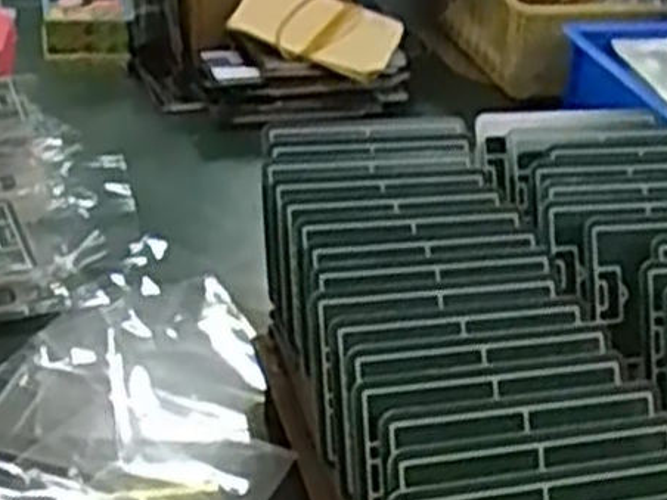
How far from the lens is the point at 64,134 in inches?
22.46

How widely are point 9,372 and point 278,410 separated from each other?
0.112 m

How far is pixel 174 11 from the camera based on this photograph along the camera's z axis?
0.726 m

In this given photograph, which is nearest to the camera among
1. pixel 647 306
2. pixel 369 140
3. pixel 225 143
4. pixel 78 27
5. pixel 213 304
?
pixel 647 306

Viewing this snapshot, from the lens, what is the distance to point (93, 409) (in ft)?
1.450

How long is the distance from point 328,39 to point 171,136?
0.110 m

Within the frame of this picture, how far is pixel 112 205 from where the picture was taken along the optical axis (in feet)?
1.938

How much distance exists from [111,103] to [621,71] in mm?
308

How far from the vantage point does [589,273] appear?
401mm

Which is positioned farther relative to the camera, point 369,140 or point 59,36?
point 59,36

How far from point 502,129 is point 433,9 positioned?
357 millimetres

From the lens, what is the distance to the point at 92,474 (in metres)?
0.417

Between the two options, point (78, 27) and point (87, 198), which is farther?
point (78, 27)

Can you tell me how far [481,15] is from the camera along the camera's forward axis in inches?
29.43

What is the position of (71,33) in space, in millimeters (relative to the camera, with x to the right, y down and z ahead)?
(-167, -139, 728)

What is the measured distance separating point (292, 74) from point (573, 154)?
0.857ft

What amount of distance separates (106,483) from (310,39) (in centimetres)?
34.3

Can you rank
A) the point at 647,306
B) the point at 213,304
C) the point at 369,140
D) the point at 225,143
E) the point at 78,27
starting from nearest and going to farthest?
the point at 647,306, the point at 369,140, the point at 213,304, the point at 225,143, the point at 78,27

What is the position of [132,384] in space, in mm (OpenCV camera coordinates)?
(-81, 54, 464)

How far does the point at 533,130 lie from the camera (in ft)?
1.517

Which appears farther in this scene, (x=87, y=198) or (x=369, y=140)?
(x=87, y=198)

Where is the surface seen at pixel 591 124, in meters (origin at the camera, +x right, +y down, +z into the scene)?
(0.106, -0.052, 0.473)

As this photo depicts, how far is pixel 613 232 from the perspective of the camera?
0.398m
